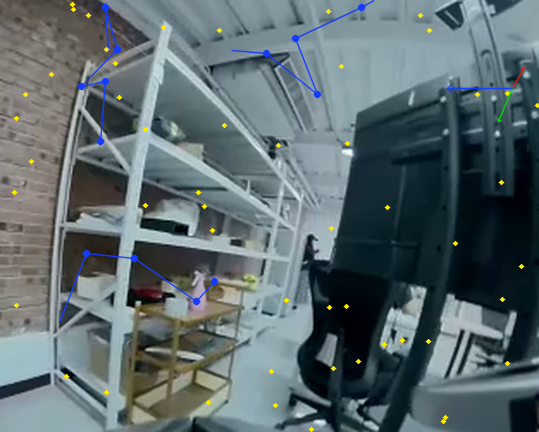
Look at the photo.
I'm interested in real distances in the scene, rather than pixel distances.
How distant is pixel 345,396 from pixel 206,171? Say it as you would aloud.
five feet
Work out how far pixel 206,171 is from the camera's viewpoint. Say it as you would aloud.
five feet
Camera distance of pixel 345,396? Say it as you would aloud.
four feet
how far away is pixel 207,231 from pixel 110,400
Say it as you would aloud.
seven feet
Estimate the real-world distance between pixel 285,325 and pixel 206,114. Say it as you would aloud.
ten feet
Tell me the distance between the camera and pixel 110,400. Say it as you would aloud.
three feet
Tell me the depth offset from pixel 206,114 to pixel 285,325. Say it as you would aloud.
seven feet
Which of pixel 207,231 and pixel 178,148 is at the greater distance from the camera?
pixel 207,231
